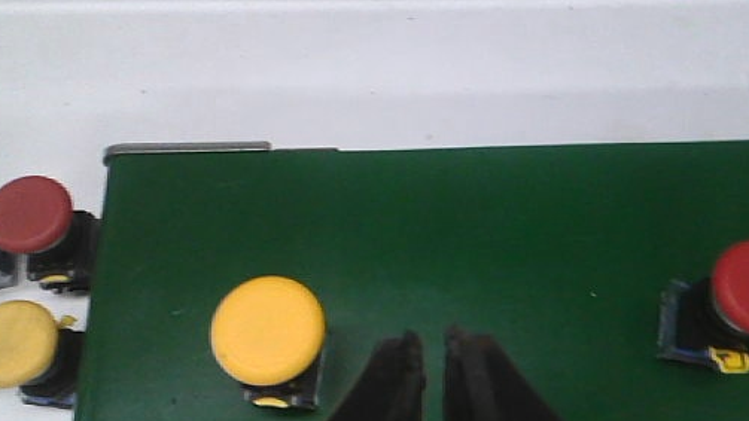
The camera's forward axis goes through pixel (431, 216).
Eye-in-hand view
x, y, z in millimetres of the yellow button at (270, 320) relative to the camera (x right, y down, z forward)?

(-63, 41, 286)

